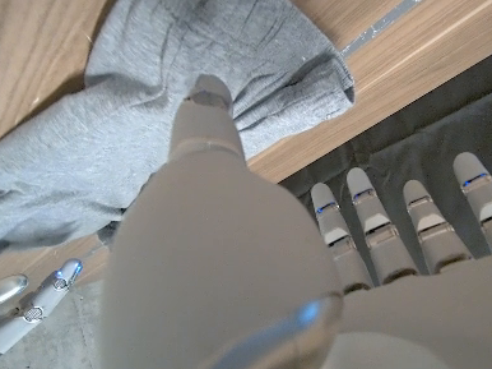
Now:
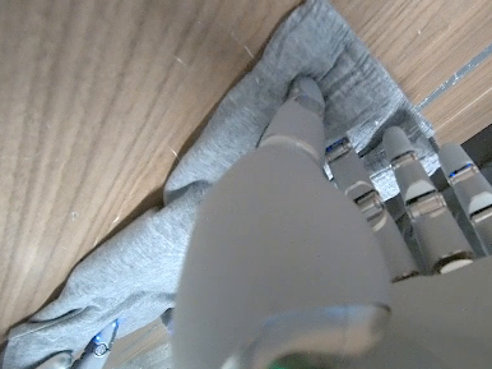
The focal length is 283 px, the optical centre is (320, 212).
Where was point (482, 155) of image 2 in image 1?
[418, 120]
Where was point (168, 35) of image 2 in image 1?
out of view
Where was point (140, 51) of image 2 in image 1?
out of view
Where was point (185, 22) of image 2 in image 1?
out of view
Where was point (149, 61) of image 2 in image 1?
out of view
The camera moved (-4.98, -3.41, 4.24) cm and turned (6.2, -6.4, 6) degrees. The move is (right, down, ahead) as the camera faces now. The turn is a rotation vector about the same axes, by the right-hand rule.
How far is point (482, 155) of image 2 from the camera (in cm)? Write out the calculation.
Match in image 1: (418, 120)
Lens distortion: small, but non-square pixels can throw off triangulation
Depth ~ 46.8 cm
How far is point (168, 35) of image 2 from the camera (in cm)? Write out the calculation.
Match in image 1: out of view, so can't triangulate
Depth ~ 9.6 cm
